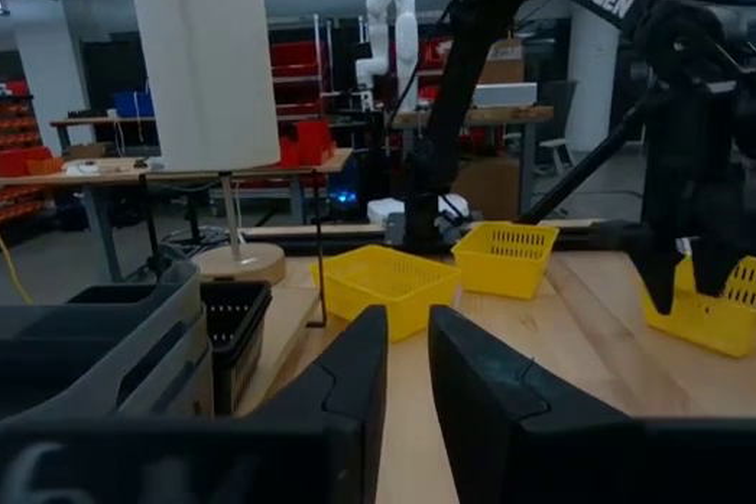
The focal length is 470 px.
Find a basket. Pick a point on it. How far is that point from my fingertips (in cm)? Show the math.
Where the fingertips would meet: at (415, 330), depth ≈ 11.0 cm
Basket: at (502, 259), depth ≈ 59.0 cm
Ahead = object depth - fingertip depth = 59.0 - 11.0 = 48.0 cm
Right of the fingertips ≈ 15.4 cm
Down from the fingertips ≈ -0.5 cm
Total distance = √(ahead² + right² + down²) = √(48.0² + 15.4² + (-0.5)²) = 50.4 cm
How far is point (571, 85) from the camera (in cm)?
349.2
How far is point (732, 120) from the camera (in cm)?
40.0
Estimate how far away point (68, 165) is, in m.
2.584
